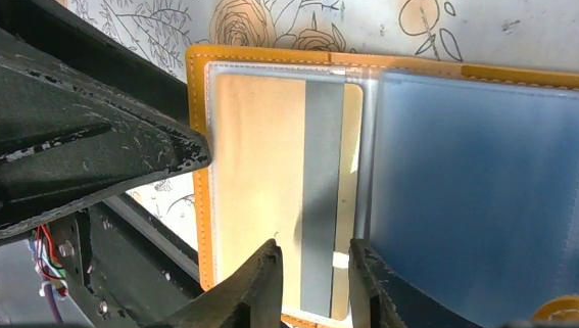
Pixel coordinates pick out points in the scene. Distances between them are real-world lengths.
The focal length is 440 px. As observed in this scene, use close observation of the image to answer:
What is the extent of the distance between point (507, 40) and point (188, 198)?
171 millimetres

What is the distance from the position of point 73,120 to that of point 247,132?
0.180 feet

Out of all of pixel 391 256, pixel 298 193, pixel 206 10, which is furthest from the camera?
pixel 206 10

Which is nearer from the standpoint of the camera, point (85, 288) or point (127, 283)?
point (127, 283)

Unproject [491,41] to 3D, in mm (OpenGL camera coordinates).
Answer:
(53, 32, -114)

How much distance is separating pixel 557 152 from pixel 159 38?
0.186 metres

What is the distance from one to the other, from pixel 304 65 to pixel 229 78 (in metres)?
0.028

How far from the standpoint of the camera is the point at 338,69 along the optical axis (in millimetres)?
135

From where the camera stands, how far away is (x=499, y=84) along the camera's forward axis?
0.332 feet

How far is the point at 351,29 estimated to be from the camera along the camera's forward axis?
14.3 centimetres

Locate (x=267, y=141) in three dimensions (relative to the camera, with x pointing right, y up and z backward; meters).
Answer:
(-0.007, 0.007, -0.153)

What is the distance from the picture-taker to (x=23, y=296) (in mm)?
552

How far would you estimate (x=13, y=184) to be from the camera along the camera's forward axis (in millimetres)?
150

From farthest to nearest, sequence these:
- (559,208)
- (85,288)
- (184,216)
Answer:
1. (85,288)
2. (184,216)
3. (559,208)

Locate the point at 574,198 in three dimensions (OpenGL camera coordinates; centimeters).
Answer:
(6.3, -0.8, -9.3)

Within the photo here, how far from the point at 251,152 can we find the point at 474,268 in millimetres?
82

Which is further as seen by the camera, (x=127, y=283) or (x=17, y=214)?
(x=127, y=283)

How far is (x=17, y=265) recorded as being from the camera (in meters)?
0.535

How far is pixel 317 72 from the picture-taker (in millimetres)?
138

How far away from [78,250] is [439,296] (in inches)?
11.95

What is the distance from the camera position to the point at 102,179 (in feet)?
0.512

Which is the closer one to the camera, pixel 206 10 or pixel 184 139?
pixel 184 139

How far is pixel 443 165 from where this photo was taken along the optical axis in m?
0.114
